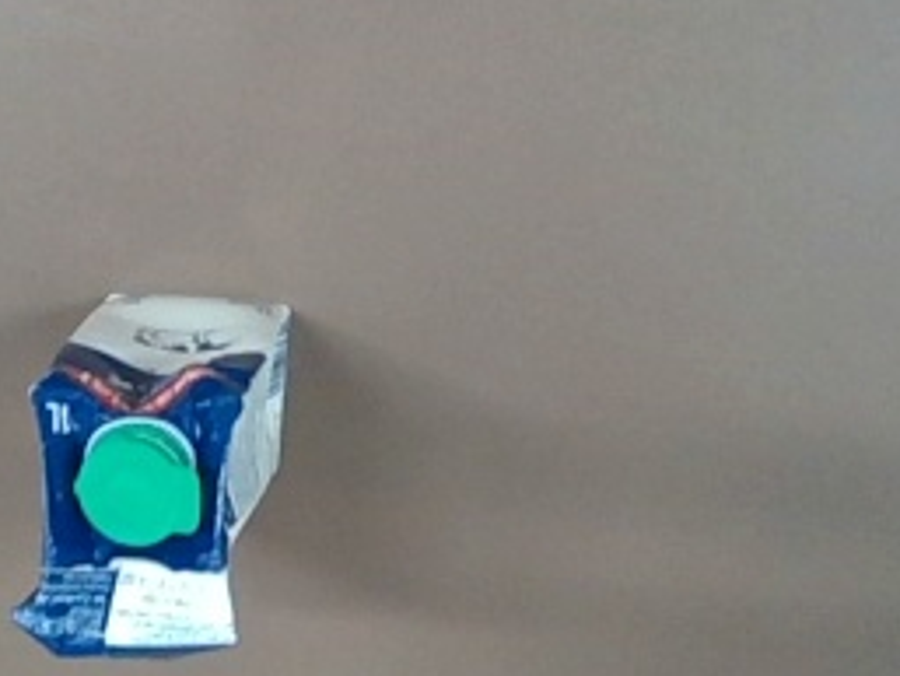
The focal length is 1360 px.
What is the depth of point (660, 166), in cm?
54.4
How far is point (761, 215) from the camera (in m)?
0.546
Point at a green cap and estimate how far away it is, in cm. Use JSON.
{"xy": [138, 488], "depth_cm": 39.7}
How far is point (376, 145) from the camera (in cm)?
54.7
